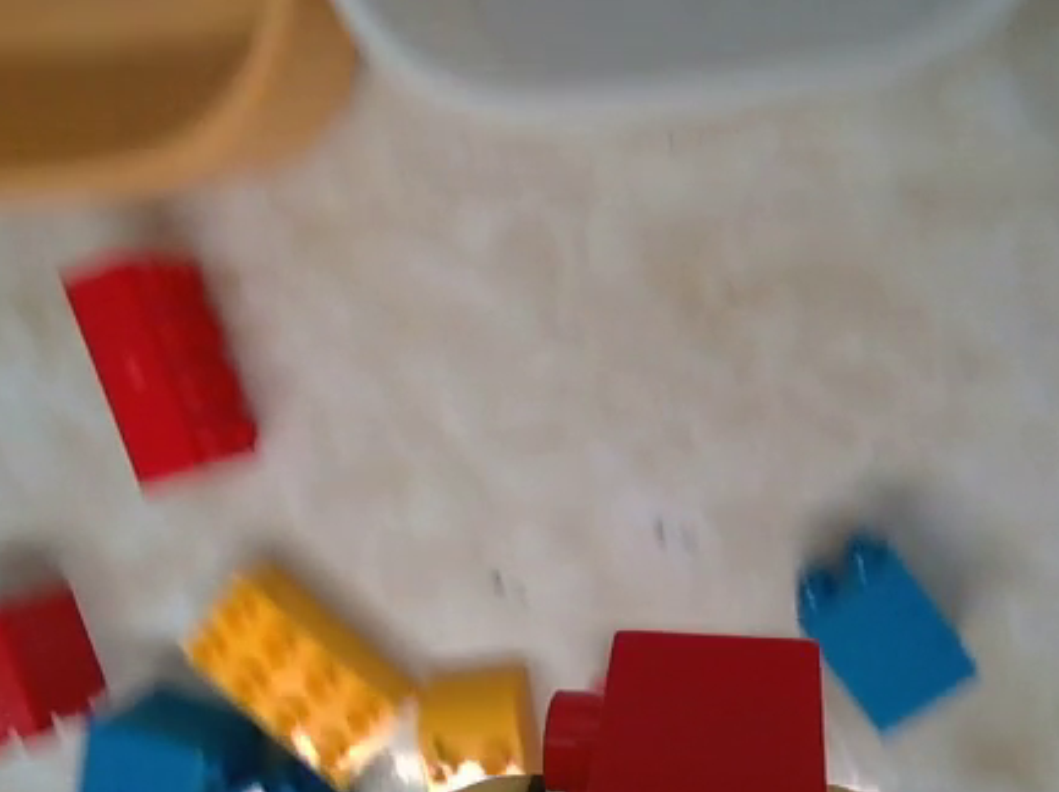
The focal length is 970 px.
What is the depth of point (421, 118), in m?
0.275
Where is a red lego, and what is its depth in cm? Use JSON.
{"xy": [143, 309], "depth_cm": 26.1}
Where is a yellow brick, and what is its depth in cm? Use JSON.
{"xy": [275, 651], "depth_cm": 28.1}
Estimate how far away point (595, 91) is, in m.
0.205
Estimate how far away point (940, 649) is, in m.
0.249
